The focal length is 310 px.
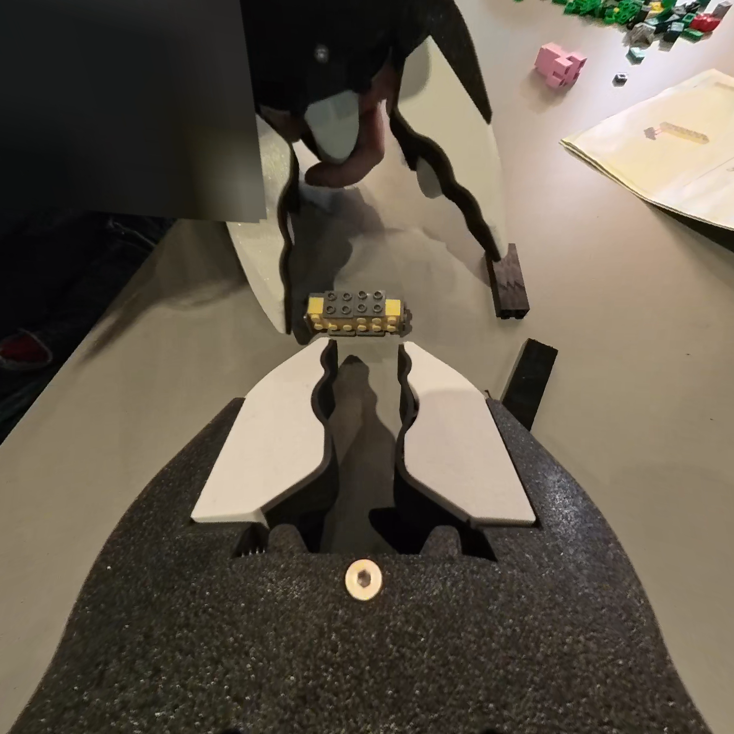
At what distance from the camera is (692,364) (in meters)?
0.162

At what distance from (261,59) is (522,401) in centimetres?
18.1

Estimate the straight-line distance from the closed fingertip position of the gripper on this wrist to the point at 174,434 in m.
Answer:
0.108

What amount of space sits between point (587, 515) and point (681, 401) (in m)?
0.146

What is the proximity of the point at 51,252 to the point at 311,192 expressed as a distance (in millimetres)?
181

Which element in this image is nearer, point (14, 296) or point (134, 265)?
point (14, 296)

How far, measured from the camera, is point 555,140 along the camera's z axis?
23.9cm

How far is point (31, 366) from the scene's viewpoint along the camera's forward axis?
0.740 feet

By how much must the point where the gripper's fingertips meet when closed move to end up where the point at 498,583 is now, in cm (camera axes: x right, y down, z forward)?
(2.1, 4.4, -9.4)

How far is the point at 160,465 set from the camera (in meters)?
0.150

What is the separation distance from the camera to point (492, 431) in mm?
83

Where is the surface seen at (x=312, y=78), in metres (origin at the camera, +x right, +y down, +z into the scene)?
(-0.022, -0.117, 0.124)

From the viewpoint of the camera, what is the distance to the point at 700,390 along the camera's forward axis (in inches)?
6.17

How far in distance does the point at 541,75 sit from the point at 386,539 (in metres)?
0.394

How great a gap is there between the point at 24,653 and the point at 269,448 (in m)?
0.153

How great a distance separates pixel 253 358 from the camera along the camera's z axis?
6.79 inches

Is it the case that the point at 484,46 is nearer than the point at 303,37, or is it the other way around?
the point at 303,37

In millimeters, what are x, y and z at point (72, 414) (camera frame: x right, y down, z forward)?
(-155, 25, 162)

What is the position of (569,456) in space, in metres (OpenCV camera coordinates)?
(0.096, 0.043, 0.146)

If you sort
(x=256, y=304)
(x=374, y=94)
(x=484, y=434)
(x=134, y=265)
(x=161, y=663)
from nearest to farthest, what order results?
(x=161, y=663) → (x=484, y=434) → (x=374, y=94) → (x=256, y=304) → (x=134, y=265)

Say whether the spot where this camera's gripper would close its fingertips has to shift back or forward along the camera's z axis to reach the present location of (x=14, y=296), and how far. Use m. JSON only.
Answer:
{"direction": "forward", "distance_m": 0.058}

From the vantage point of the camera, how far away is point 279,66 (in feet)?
0.391

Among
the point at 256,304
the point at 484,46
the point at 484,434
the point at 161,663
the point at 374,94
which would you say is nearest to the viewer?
the point at 161,663

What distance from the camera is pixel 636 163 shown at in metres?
0.224

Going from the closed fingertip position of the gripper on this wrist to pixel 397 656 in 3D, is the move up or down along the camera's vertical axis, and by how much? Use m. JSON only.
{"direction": "down", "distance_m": 0.049}

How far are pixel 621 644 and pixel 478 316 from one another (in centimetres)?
15.3

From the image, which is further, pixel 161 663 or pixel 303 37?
pixel 303 37
